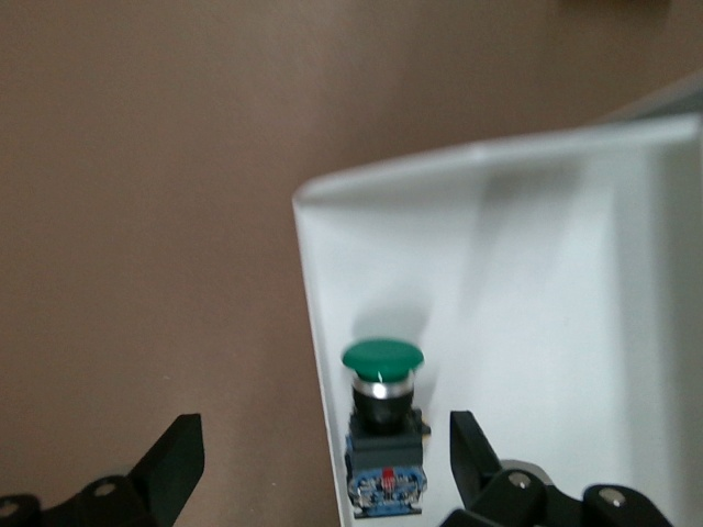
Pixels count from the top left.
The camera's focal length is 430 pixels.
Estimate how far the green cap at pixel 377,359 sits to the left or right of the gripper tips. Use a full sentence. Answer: The lateral move that lines the hand up with the green cap at pixel 377,359 is 2.5 cm right.
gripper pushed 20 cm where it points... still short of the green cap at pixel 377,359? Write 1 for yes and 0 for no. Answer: 0
